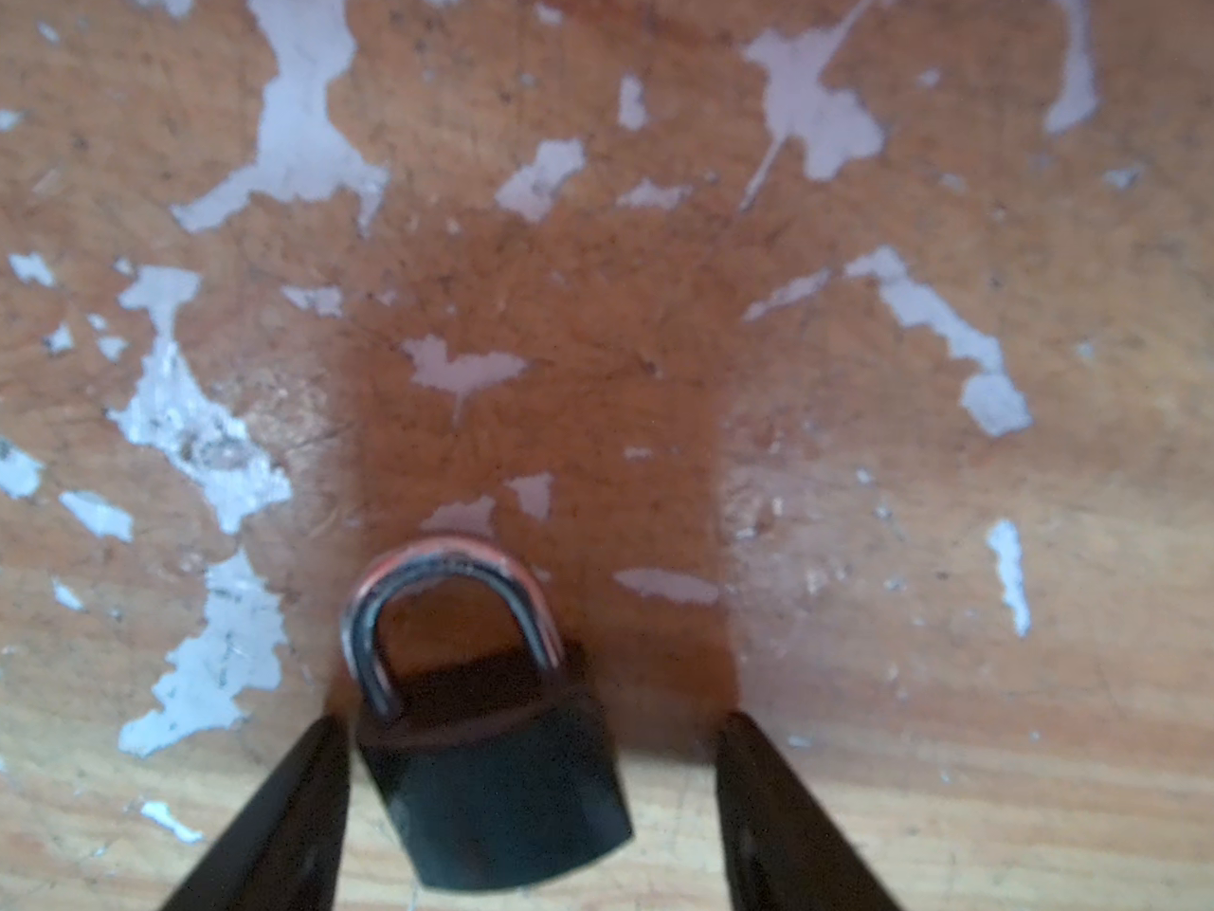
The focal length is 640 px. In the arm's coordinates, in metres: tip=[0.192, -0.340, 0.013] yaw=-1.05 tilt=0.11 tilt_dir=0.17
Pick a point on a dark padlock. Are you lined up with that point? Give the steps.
Dark padlock: at (484, 742)
Going straight down, the gripper lands at: (522, 751)
Error right in the image ≈ -0.005 m
Error up in the image ≈ 0.012 m
Image right, in the arm's axes = (cos(yaw), sin(yaw)) = (cos(-1.05), sin(-1.05)) = (0.498, -0.867)
Image up, in the arm's axes = (-sin(yaw), cos(yaw)) = (0.867, 0.498)
Move = error right × image right + error up × image up = -0.005 × (0.498, -0.867) + 0.012 × (0.867, 0.498) = (0.008, 0.010) m
Goal = tip + move = (0.192, -0.340) + (0.008, 0.010) = (0.200, -0.330) m
Distance to move = √(0.008² + 0.010²) = 0.013 m
Lined up (within 0.02 m)? 0.013 < 0.02, so yes
